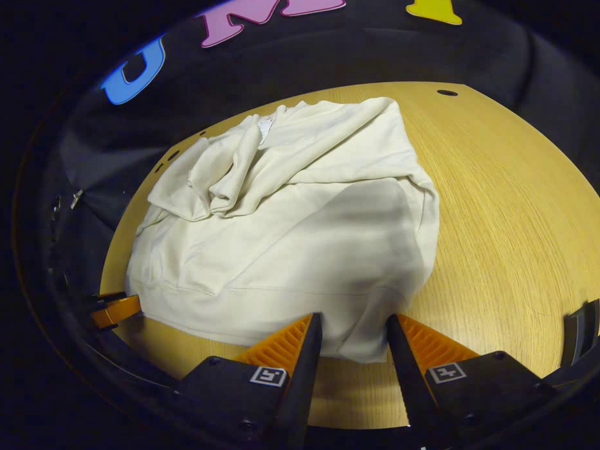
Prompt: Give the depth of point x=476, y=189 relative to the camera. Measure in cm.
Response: 15.7 centimetres

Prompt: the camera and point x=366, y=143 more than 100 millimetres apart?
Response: Yes

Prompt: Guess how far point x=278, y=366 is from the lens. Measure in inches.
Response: 3.2 inches

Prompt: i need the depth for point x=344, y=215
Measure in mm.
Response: 190 millimetres

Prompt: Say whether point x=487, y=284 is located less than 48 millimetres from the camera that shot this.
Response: No

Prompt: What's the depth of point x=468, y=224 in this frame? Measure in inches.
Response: 5.6 inches

